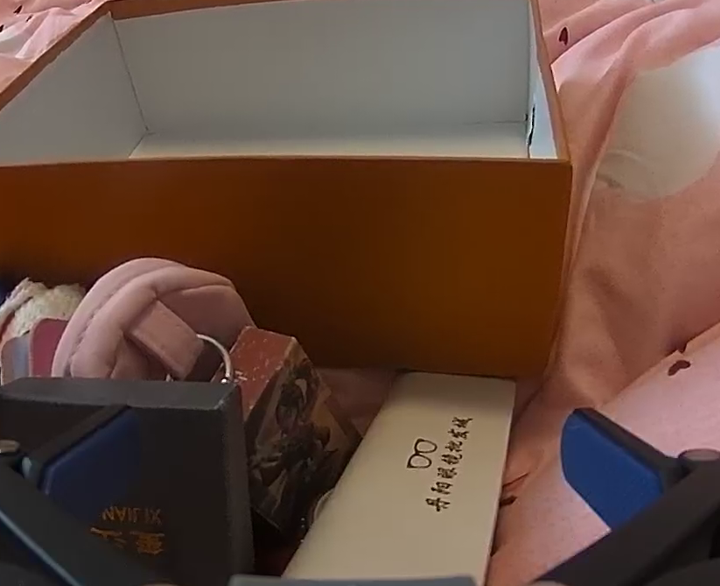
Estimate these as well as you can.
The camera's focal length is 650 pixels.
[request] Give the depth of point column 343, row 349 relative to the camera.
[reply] The depth is 0.30 metres.
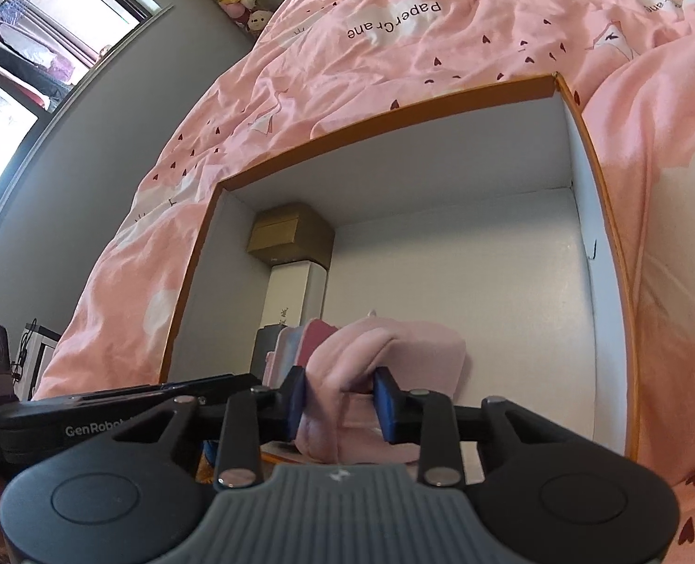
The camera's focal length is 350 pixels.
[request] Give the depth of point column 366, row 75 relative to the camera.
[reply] The depth is 0.43 metres.
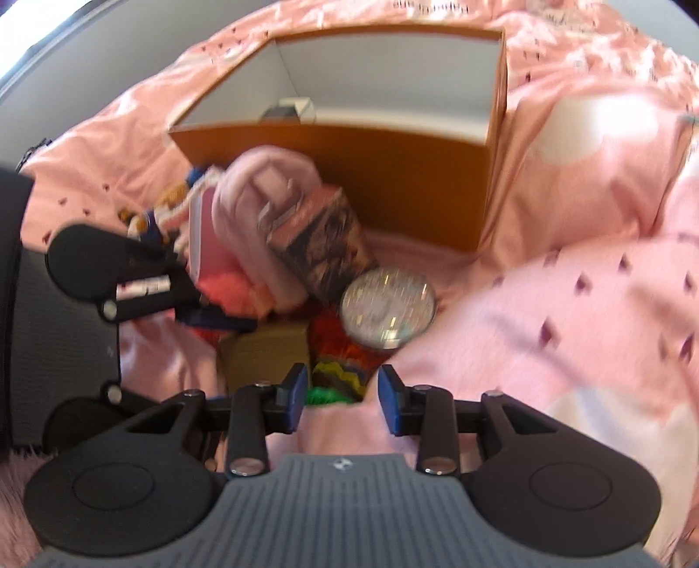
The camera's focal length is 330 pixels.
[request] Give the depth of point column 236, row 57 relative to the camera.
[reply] The depth is 0.49 metres.
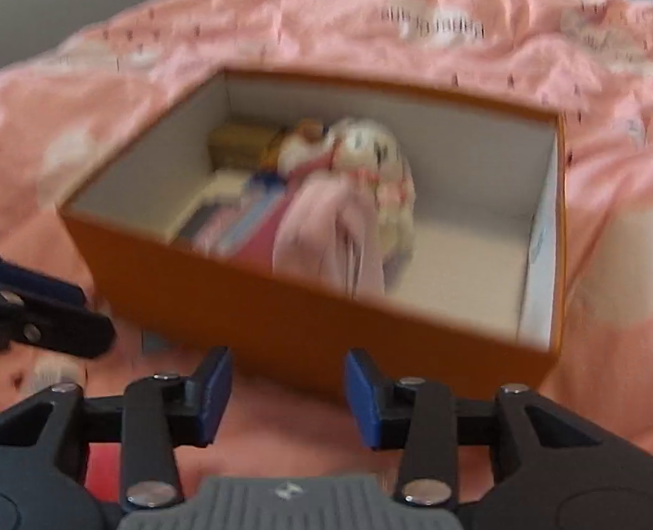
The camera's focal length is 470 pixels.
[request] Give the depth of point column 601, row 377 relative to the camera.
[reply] The depth is 0.23 metres.
